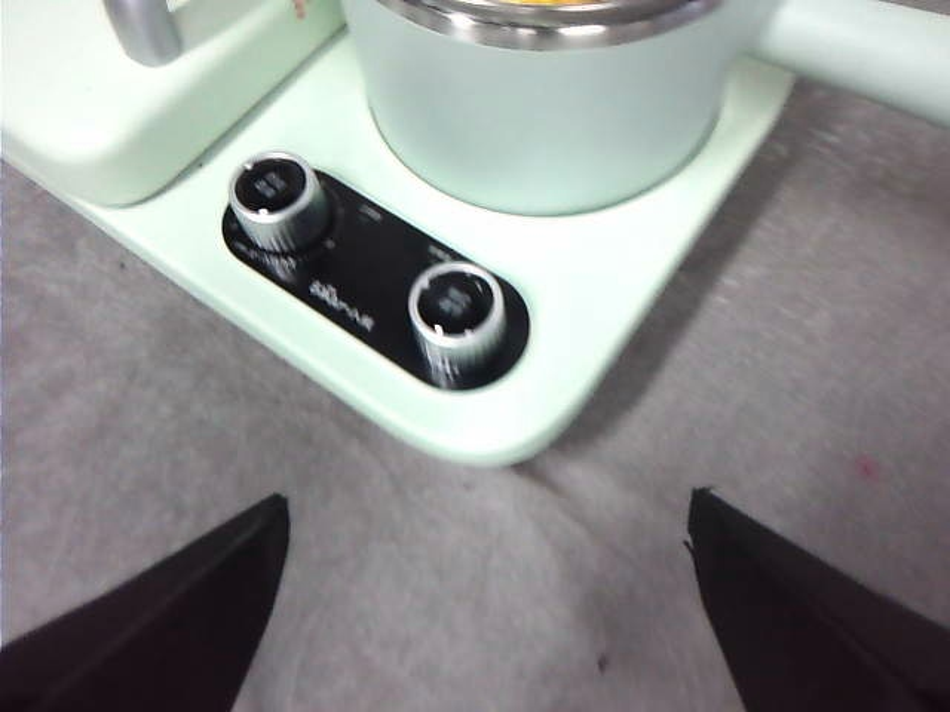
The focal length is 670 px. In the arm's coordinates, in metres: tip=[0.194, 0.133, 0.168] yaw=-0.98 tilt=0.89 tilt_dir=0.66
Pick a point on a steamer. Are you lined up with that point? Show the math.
Steamer: pixel (535, 120)
Going straight down, the gripper lands at: (519, 625)
Offset right in the picture ≈ 0.012 m
Offset up in the picture ≈ 0.140 m
Picture right, in the arm's axes = (cos(yaw), sin(yaw)) = (cos(-0.98), sin(-0.98)) = (0.557, -0.830)
Picture up, in the arm's axes = (-sin(yaw), cos(yaw)) = (0.830, 0.557)
Move = offset right × picture right + offset up × picture up = 0.012 × (0.557, -0.830) + 0.140 × (0.830, 0.557) = (0.123, 0.068) m
Goal = tip + move = (0.194, 0.133) + (0.123, 0.068) = (0.317, 0.201) m
Length of the move = √(0.123² + 0.068²) = 0.141 m
Lined up (within 0.02 m)? 0.141 ≥ 0.02, so no
